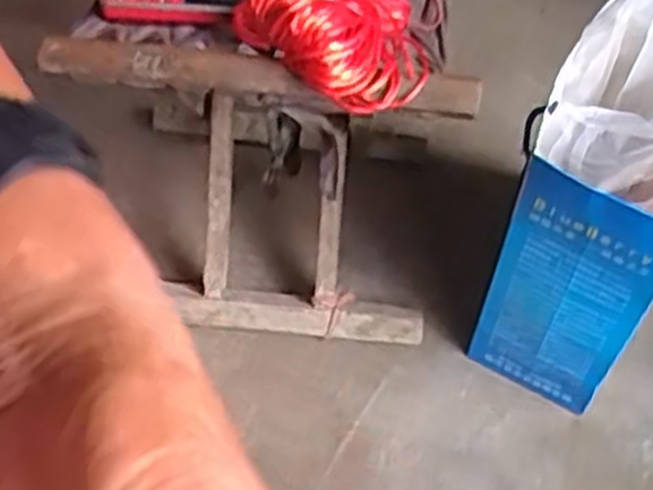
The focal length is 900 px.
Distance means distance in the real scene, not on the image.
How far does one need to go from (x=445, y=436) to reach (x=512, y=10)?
64.5 cm

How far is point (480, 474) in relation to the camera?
0.756 metres

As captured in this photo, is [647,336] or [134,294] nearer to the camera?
[134,294]

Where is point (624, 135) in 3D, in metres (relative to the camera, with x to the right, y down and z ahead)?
(0.198, -0.073, 0.582)

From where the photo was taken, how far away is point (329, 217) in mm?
785

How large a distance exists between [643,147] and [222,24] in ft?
0.973

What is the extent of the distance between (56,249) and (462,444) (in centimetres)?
59.7

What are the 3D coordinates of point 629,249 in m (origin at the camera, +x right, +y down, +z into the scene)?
(0.206, 0.003, 0.593)

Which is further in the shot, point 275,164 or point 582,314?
point 275,164

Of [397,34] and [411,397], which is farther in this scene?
[411,397]

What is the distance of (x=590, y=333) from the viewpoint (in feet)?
2.244

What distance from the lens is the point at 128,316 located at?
0.218 m

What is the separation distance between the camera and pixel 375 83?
1.911 feet

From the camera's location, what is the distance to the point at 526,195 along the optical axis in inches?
24.32

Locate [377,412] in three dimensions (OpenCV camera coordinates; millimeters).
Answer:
(45, 145, 774)

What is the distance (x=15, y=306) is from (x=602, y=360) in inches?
22.13

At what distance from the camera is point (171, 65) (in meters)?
0.583

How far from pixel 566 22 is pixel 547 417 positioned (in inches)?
23.13

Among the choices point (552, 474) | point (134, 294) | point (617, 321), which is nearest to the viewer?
point (134, 294)

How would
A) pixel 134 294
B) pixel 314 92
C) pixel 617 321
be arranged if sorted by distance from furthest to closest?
pixel 617 321 > pixel 314 92 > pixel 134 294

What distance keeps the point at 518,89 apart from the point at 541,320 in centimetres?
42.0

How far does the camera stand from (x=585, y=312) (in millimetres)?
671

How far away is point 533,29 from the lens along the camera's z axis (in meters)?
1.160
